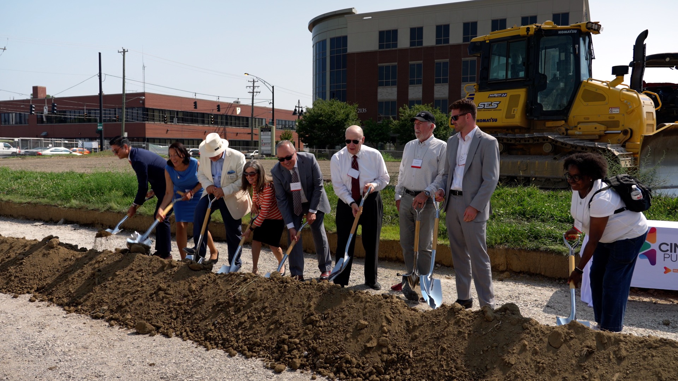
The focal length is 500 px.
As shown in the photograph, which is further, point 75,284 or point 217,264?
point 217,264

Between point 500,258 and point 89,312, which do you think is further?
point 500,258

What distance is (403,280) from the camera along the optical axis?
539 cm

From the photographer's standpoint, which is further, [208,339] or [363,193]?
[363,193]

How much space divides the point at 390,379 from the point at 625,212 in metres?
2.12

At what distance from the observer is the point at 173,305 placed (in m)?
4.63

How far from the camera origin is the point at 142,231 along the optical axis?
9.42 m

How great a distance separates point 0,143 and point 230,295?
1727 inches

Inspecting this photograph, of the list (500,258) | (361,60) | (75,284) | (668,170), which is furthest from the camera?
(361,60)

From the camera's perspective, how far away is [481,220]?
14.8ft

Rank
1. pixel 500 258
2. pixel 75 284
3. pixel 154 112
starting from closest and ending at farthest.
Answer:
pixel 75 284 → pixel 500 258 → pixel 154 112

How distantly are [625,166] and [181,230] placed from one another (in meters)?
8.14

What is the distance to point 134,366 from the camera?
3.66m

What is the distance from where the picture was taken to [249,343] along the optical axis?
400 centimetres

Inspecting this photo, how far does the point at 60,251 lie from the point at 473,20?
48886mm

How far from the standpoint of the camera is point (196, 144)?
2640 inches

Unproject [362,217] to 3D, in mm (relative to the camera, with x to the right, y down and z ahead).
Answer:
(260, 299, 5574)

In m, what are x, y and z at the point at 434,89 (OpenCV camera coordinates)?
(9.69, -10.19, 50.22)

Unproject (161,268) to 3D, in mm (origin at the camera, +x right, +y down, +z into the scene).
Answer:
(-1855, 816, 5184)

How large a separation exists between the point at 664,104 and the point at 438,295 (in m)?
11.5

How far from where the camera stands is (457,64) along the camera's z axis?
162 feet

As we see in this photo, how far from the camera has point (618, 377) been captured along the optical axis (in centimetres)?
298

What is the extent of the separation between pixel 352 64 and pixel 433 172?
165ft
